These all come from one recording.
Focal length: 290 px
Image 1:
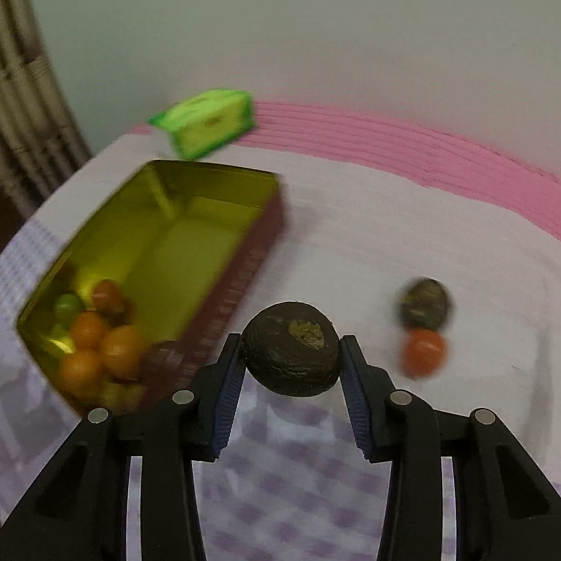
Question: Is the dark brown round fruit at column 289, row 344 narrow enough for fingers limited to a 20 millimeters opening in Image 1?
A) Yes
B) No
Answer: B)

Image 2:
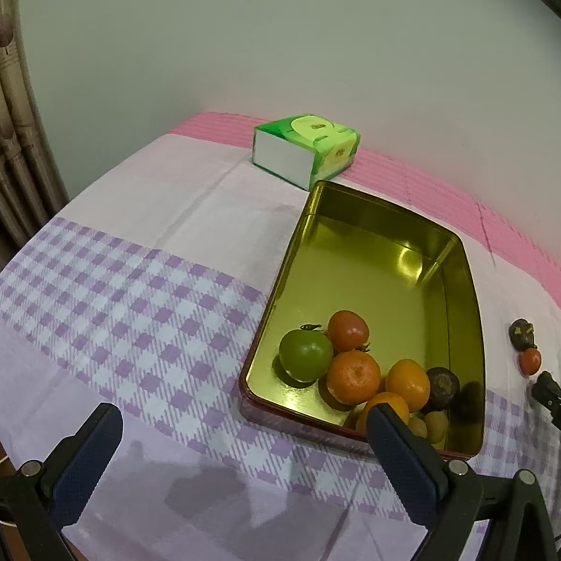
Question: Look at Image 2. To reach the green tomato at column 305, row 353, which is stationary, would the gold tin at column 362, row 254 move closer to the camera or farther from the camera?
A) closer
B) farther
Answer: A)

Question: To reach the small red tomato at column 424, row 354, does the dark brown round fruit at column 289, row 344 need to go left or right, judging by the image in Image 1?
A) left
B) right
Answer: B)

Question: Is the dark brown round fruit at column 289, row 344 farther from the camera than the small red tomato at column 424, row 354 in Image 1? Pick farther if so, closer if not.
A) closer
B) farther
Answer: A)

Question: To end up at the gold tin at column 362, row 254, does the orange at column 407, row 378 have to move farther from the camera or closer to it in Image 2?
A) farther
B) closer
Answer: A)

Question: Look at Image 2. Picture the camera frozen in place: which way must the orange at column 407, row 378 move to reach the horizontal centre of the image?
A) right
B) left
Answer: B)

